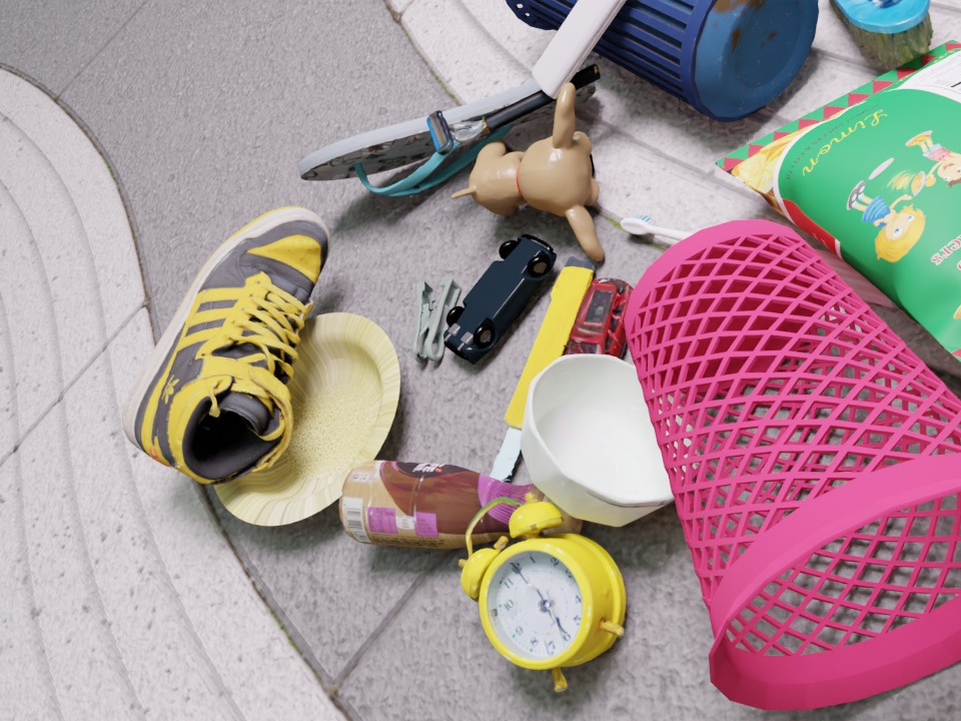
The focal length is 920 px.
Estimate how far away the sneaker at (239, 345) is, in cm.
72.2
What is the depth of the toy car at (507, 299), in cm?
72.0
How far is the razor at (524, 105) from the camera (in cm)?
73.7
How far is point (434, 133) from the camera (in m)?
0.777
